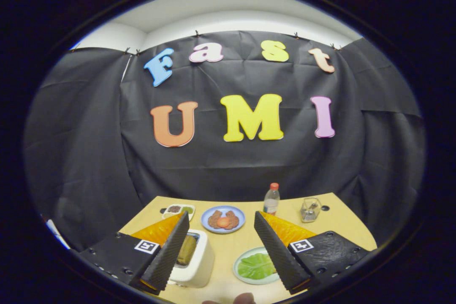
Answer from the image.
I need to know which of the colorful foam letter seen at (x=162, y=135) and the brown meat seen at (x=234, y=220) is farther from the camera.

colorful foam letter

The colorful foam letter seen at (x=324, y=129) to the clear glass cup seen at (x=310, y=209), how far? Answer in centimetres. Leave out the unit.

58.0

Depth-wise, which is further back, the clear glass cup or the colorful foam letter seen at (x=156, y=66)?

colorful foam letter

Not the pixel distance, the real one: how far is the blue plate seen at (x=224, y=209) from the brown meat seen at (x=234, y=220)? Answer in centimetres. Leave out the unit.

11.1

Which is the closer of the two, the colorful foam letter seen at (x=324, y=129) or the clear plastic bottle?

clear plastic bottle

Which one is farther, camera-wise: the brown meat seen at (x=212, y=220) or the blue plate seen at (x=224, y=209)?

blue plate

